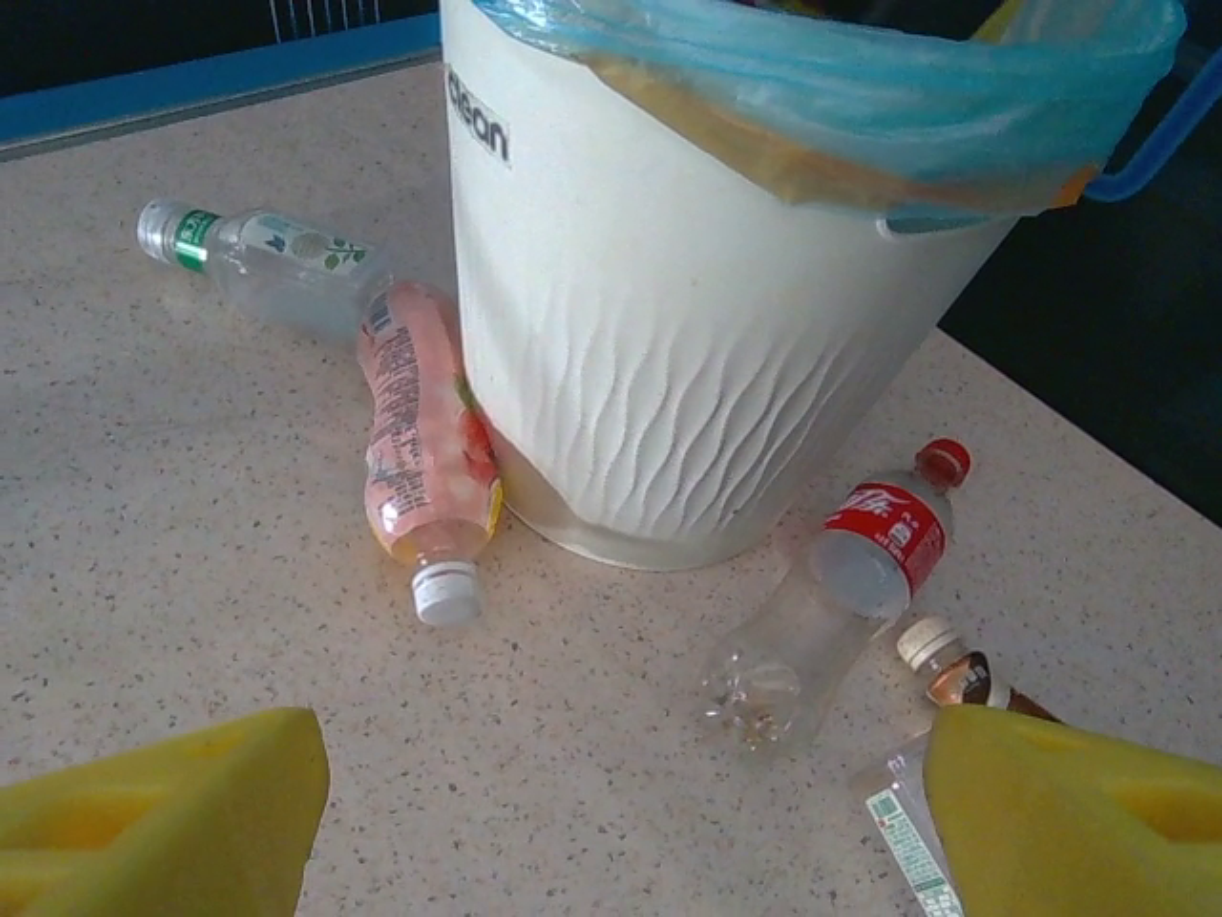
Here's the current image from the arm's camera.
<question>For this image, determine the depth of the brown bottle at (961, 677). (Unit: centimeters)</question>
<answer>38.3 cm</answer>
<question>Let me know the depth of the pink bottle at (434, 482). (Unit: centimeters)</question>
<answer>36.0 cm</answer>
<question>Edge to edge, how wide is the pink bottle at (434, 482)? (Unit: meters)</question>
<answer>0.062 m</answer>
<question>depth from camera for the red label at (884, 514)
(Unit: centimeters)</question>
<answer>40.4 cm</answer>
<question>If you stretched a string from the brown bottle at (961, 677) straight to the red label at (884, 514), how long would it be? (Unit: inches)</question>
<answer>3.6 in</answer>
